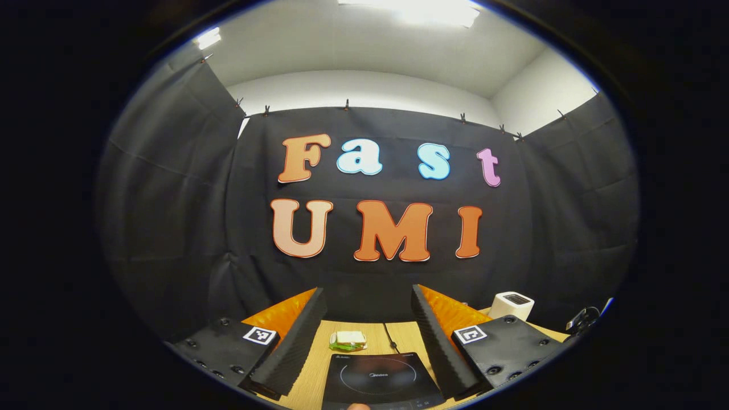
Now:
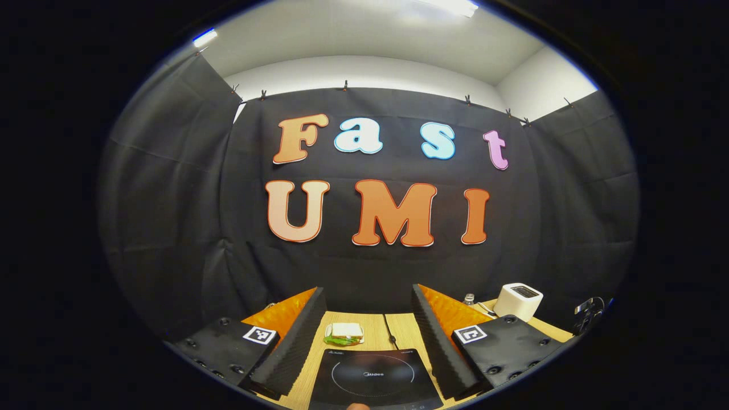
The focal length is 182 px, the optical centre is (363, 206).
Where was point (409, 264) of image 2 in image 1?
[407, 277]
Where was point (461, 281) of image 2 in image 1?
[456, 292]
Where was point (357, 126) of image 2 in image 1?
[358, 147]
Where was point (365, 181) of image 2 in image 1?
[366, 201]
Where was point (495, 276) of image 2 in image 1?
[488, 287]
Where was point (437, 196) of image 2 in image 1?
[433, 215]
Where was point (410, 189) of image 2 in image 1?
[408, 208]
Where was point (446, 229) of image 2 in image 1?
[441, 244]
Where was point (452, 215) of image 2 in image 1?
[447, 231]
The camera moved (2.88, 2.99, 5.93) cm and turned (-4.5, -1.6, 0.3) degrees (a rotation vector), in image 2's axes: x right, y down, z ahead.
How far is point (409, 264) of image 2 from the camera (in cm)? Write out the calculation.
In image 1: (407, 277)
Lens distortion: too large to triangulate
Depth by eye ≈ 75.8 cm
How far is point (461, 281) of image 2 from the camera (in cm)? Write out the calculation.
In image 1: (456, 292)
Lens distortion: too large to triangulate
Depth by eye ≈ 74.9 cm
